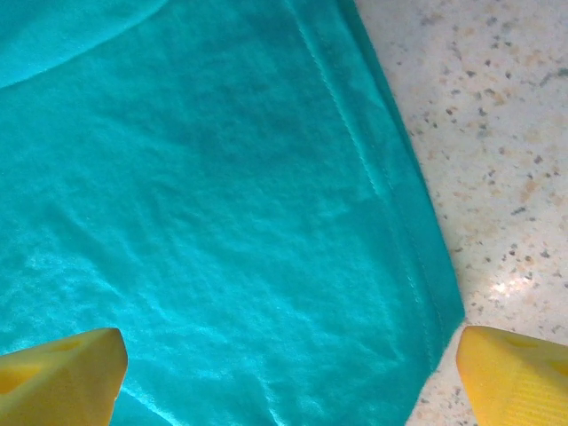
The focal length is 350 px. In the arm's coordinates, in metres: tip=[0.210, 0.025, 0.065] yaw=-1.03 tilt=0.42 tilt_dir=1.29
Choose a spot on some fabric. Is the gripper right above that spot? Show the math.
Fabric: pixel (214, 194)
Where the gripper would land: (327, 281)
Gap right in the picture ≈ -0.051 m
Gap up in the picture ≈ 0.035 m
Picture right, in the arm's axes = (cos(yaw), sin(yaw)) = (cos(-1.03), sin(-1.03)) = (0.515, -0.857)
Picture up, in the arm's axes = (-sin(yaw), cos(yaw)) = (0.857, 0.515)
Move = gap right × picture right + gap up × picture up = -0.051 × (0.515, -0.857) + 0.035 × (0.857, 0.515) = (0.004, 0.062) m
Target = tip + move = (0.210, 0.025) + (0.004, 0.062) = (0.214, 0.087) m
Length of the move = √(0.004² + 0.062²) = 0.062 m
Lined up (within 0.02 m)? 0.062 ≥ 0.02, so no
